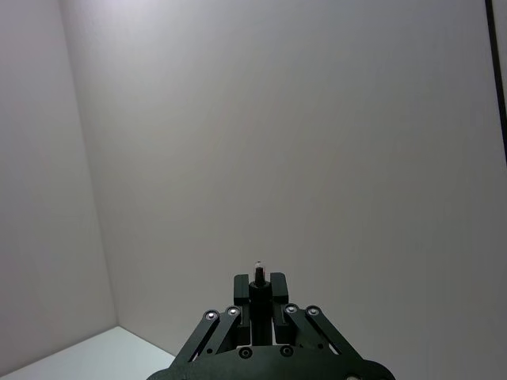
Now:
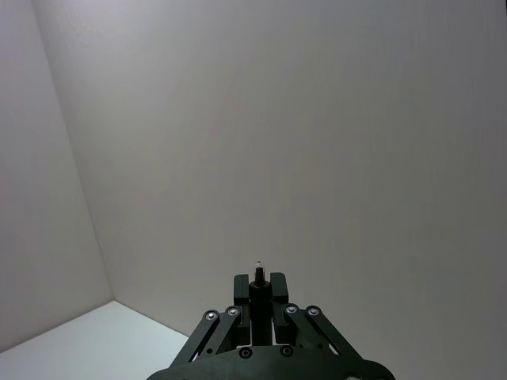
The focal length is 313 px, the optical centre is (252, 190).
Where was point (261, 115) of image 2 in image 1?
[278, 157]
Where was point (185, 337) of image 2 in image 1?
hidden
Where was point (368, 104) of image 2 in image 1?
[376, 155]
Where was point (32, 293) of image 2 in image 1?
[39, 314]
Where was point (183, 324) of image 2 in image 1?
hidden
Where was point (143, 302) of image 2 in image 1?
[148, 328]
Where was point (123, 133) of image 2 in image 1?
[143, 164]
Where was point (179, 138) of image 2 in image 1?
[197, 172]
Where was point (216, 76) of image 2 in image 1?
[237, 119]
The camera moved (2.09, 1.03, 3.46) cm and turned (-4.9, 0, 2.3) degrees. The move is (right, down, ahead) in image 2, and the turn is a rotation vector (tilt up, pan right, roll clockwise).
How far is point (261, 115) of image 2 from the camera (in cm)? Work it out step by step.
Match in image 1: (278, 157)
Lens distortion: small
With the camera's turn undone = (278, 157) rotated by (4.9, 0, -2.3) degrees = (276, 129)
Disparity in x = 276 - 261 = 15 px
Pixels from centre = 276 - 252 = 24 px
Depth = (focal length · move right - pixels from centre · move ahead) / disparity = (313 · 2.09 - 24 · 3.46) / 15 = (654.17 - 83.04) / 15 = 571.13 / 15 = 38.1 cm
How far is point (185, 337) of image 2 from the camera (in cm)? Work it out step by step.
Match in image 1: hidden, so can't triangulate
Estimated depth ≈ 62.6 cm
